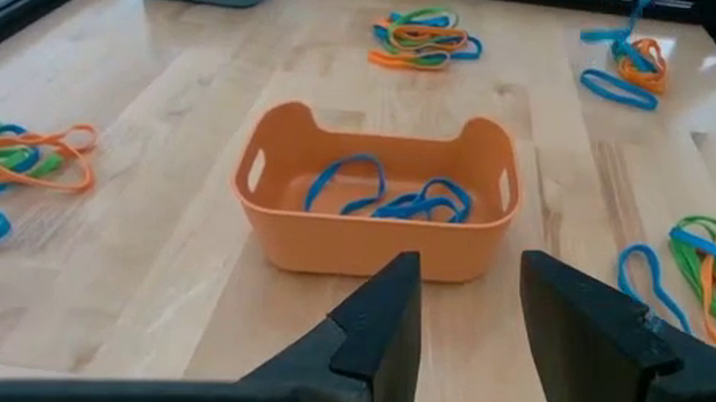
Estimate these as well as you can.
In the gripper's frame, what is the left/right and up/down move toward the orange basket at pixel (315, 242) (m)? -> left by 0.066, then down by 0.059
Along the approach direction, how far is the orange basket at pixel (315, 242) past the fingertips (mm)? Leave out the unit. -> 143
